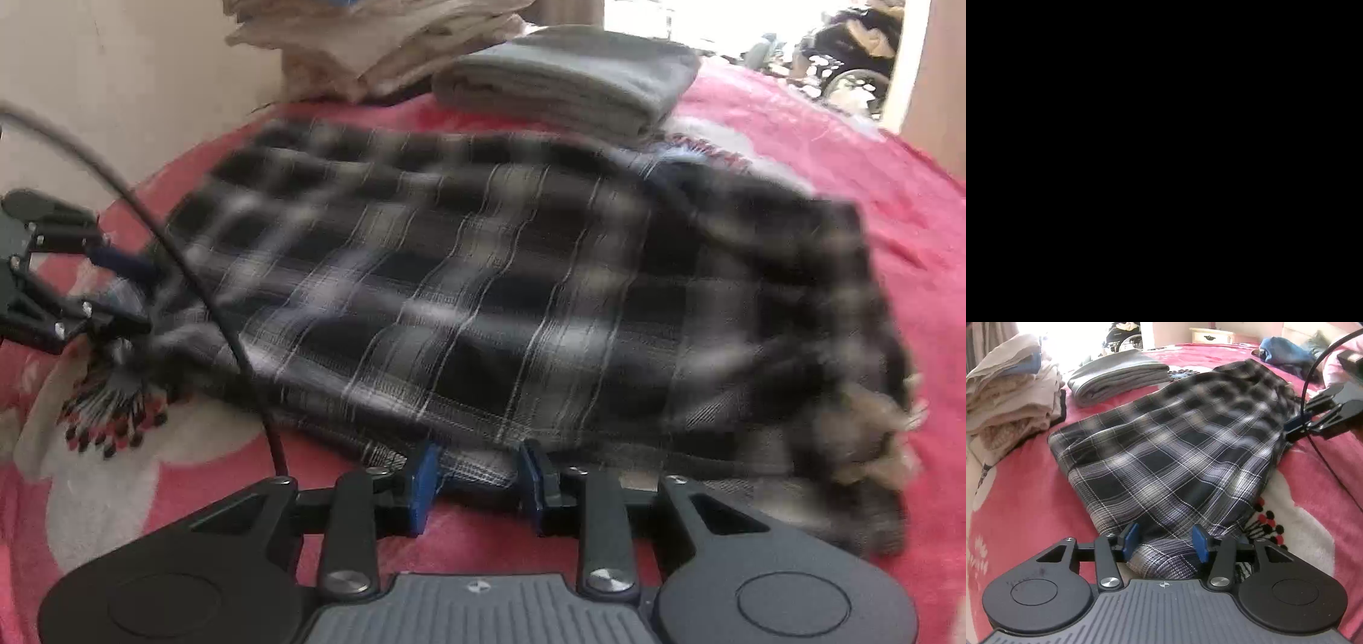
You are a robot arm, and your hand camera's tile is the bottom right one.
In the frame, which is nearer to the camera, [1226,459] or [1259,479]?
[1259,479]

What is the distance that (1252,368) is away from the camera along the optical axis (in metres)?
0.317

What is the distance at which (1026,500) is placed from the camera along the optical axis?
0.205 meters

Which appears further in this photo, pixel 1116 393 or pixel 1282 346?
pixel 1282 346

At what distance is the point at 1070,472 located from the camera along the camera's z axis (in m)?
0.197

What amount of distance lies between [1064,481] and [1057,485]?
1.2 cm

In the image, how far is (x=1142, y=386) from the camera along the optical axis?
395 mm

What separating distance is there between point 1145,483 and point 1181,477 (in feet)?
0.121

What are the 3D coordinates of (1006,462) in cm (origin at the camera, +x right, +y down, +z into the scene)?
(-31.4, -4.4, 26.7)

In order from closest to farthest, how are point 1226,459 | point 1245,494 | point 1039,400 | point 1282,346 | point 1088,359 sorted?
point 1245,494 → point 1226,459 → point 1039,400 → point 1282,346 → point 1088,359

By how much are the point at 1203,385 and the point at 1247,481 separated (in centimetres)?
21.7

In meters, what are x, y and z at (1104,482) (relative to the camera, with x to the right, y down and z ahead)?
(-0.064, -0.003, 0.190)

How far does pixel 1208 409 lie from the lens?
0.266 meters

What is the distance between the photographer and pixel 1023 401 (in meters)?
0.232

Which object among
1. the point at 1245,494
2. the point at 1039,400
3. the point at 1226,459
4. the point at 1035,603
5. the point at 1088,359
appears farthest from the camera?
the point at 1088,359

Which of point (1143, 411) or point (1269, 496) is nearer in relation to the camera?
point (1269, 496)

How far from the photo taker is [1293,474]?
0.636ft

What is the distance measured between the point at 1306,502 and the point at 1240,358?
0.737 meters

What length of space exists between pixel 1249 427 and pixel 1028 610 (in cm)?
28.4

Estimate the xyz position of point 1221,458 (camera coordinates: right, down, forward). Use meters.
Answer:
(0.063, -0.030, 0.201)

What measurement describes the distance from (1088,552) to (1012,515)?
0.197 metres

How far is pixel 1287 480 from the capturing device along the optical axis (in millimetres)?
189

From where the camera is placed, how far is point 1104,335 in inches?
61.21
